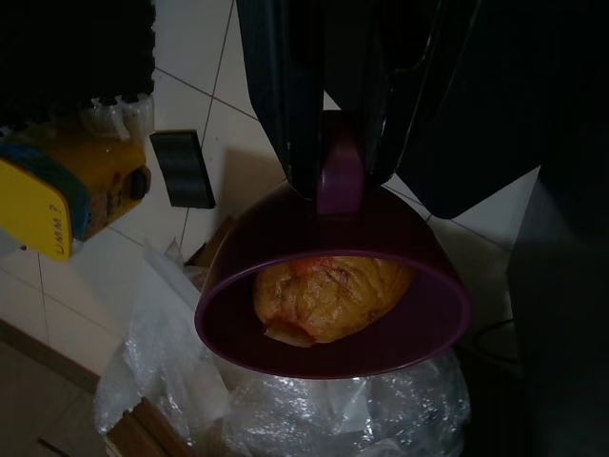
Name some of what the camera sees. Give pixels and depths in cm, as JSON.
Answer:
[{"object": "purple bowl", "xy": [333, 362], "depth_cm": 18.2}]

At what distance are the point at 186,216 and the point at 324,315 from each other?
104.7cm

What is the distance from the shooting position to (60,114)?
949 millimetres

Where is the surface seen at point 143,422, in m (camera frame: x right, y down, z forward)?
(-0.288, 0.337, 0.662)

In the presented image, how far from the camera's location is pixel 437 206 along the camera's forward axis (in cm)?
83.3

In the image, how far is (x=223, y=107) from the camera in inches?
35.19

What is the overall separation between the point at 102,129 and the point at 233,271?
105.0 cm

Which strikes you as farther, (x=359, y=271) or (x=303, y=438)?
(x=303, y=438)

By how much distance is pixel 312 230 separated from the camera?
0.101 m

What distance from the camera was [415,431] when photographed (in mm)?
631

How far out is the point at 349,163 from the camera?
85 mm

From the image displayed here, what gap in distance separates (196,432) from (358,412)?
1.018ft

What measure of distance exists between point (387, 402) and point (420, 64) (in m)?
0.662

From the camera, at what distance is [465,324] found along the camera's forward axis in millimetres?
149

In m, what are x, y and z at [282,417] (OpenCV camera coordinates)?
(-0.042, 0.335, 0.678)

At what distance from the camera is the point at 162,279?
29.17 inches

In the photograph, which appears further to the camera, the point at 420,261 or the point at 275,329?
the point at 275,329
